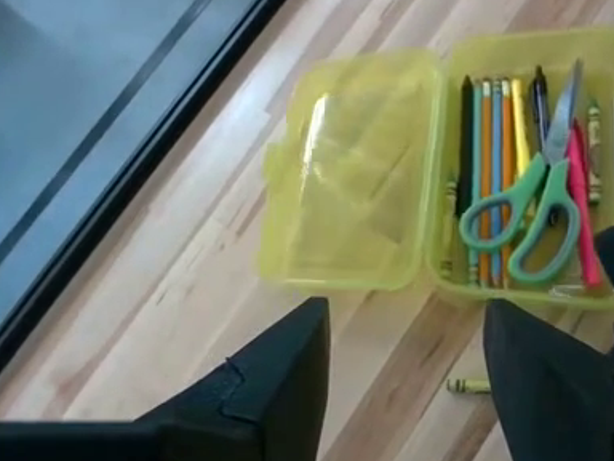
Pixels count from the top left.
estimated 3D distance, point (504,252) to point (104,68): 2.128 m.
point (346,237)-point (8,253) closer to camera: Point (346,237).
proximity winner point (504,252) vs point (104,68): Point (504,252).
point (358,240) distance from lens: 0.427 m.
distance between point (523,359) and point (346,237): 0.352 m.
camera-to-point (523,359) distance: 0.081 m.
